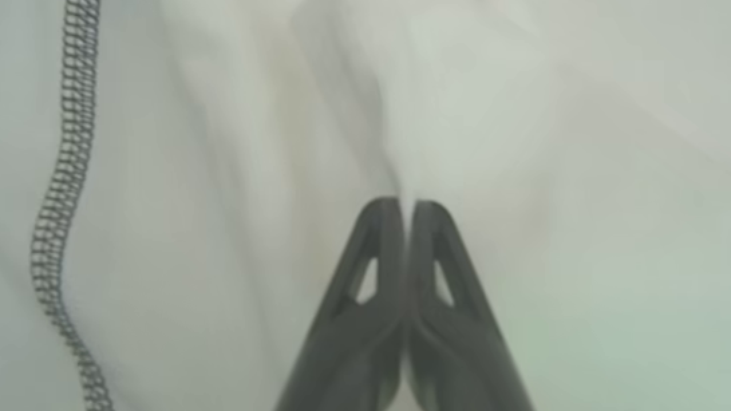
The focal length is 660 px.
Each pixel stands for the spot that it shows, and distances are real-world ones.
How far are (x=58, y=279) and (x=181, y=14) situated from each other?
7.0cm

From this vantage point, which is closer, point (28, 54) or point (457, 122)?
point (457, 122)

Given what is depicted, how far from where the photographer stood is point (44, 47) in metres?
0.167

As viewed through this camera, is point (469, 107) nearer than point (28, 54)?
Yes

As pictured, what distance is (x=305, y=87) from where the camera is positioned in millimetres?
147

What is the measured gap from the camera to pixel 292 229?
0.467 feet

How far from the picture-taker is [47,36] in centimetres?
16.7

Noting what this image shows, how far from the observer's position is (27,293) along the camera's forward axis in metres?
0.164

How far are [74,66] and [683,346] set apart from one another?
158 mm

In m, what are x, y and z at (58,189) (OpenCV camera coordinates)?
(-0.074, -0.004, 0.162)

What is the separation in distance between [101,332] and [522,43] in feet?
0.389

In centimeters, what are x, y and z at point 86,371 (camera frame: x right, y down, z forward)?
(-6.6, 3.9, 16.1)

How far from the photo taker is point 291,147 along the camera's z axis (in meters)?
0.144

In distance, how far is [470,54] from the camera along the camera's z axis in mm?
146

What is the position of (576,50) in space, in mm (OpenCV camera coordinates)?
(50, -37, 154)

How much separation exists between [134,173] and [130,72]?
25mm

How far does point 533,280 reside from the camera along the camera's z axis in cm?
14.4

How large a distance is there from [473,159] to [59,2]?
11.3cm

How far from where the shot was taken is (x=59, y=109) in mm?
164
